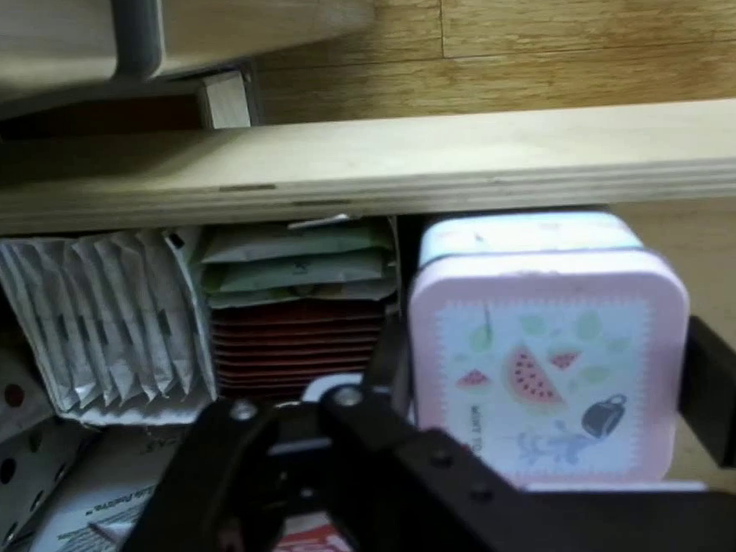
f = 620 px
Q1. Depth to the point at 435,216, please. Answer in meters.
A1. 0.179m

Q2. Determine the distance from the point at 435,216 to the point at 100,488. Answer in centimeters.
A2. 17.2cm

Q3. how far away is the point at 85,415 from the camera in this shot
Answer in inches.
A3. 9.1in

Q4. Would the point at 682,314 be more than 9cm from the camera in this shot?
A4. yes

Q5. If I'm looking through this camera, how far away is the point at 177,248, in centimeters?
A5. 19.7cm

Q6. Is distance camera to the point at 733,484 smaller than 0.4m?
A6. yes

